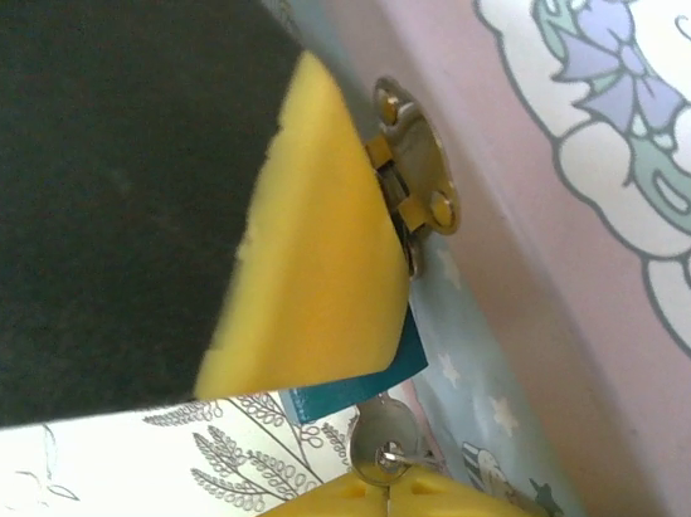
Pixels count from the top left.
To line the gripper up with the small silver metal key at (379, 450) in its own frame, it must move 0.6 inches up.
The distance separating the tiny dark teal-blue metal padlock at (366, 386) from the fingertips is 1.2 inches.
